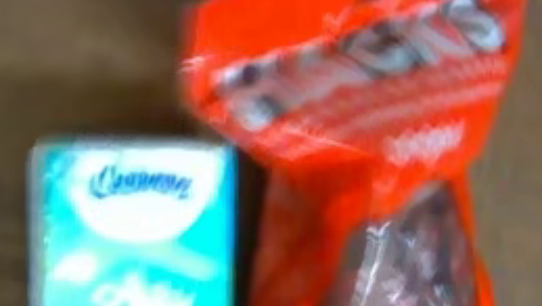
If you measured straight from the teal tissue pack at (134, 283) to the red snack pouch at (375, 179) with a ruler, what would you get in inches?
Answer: 2.7 inches
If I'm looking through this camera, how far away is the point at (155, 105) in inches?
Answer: 8.1 inches
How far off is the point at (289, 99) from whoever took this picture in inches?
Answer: 6.8 inches
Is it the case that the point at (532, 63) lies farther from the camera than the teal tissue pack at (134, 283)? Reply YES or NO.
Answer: YES
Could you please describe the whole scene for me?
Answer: A teal pack and a shiny orange-red pouch with pale lettering lie side by side on a brown surface. The pouch has a see-through section showing dark contents. The picture is quite blurry.
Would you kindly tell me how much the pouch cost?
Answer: Sorry, the photo can't show that.
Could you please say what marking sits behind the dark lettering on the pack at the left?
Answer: A white rounded shape.
